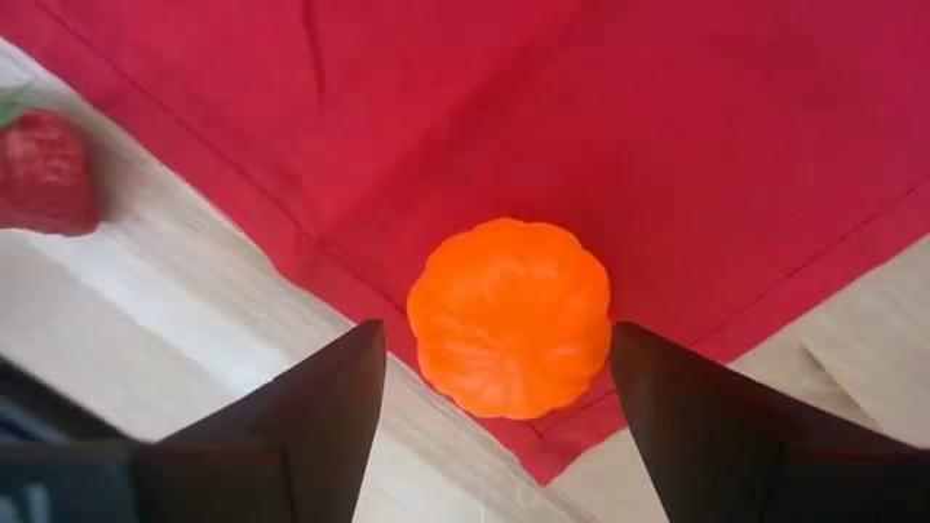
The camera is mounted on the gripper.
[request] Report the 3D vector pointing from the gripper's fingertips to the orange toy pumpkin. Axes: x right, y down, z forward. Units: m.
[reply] (0.000, -0.010, -0.001)
